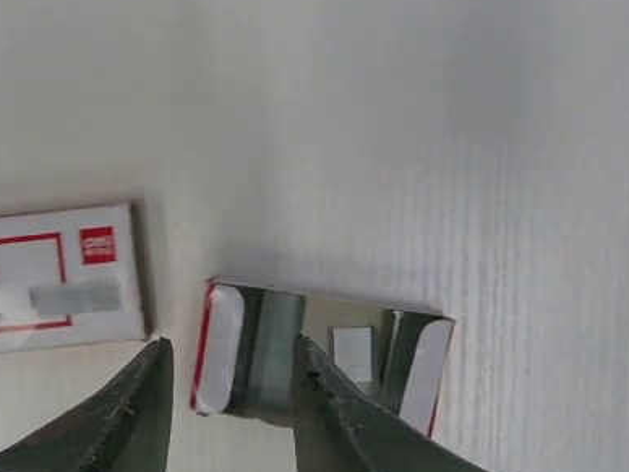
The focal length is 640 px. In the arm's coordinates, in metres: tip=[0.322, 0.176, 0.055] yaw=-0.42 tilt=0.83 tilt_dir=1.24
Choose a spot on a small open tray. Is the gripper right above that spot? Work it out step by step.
Small open tray: pixel (321, 326)
Where the gripper would land: (243, 332)
Offset right in the picture: about 0.022 m
Offset up in the picture: about 0.001 m
Picture right, in the arm's axes = (cos(yaw), sin(yaw)) = (cos(-0.42), sin(-0.42)) = (0.913, -0.408)
Picture up, in the arm's axes = (-sin(yaw), cos(yaw)) = (0.408, 0.913)
Move = offset right * picture right + offset up * picture up = 0.022 * (0.913, -0.408) + 0.001 * (0.408, 0.913) = (0.020, -0.008) m
Target = tip + move = (0.322, 0.176) + (0.020, -0.008) = (0.342, 0.168) m
Length of the move = sqrt(0.020^2 + (-0.008)^2) = 0.022 m
Lined up (within 0.02 m)? 0.022 >= 0.02, so no
